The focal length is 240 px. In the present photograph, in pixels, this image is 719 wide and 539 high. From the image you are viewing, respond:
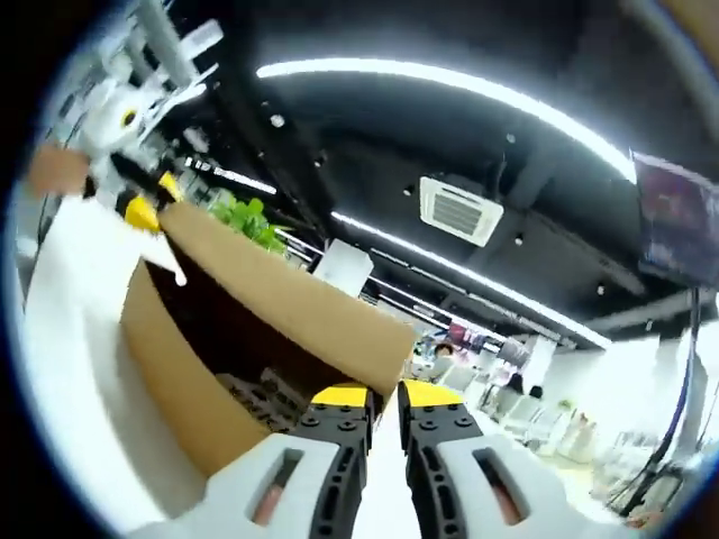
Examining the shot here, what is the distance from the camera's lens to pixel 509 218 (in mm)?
2553

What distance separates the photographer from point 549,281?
10.120ft

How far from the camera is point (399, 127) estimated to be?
216.1 cm

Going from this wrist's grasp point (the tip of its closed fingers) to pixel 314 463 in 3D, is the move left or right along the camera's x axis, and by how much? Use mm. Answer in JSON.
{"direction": "left", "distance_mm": 28}

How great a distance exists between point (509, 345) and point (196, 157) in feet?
26.00

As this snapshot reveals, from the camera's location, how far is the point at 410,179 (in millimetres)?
2817

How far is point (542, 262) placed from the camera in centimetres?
284.9

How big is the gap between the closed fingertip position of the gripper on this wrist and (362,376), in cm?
3.4

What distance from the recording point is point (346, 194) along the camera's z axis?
12.513 ft

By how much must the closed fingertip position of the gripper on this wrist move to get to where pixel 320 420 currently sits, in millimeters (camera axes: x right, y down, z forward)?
(-31, -4, -59)

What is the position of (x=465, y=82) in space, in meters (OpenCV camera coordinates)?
(0.621, -1.354, 1.184)

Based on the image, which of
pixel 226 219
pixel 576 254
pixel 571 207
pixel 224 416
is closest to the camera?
pixel 224 416

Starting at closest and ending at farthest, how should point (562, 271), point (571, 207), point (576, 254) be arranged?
point (571, 207) < point (576, 254) < point (562, 271)

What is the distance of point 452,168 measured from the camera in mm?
2347

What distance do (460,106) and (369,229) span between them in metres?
3.03

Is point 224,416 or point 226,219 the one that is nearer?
point 224,416

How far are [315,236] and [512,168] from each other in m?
4.40

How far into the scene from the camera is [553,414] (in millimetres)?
2072

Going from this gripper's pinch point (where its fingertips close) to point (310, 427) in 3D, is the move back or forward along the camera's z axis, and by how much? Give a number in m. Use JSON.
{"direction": "back", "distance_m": 0.064}

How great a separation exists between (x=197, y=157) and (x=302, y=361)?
6.82m

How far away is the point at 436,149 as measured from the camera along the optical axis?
221.9 cm

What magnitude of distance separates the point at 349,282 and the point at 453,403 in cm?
528.8

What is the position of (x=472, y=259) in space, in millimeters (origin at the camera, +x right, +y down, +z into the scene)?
(1601, -220, 3803)

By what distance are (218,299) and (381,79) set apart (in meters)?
2.33

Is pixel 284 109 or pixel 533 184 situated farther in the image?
pixel 284 109

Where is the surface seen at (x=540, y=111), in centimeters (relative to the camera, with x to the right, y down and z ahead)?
(113.6, -112.7, 105.8)

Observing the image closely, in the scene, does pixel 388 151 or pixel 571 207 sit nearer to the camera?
pixel 571 207
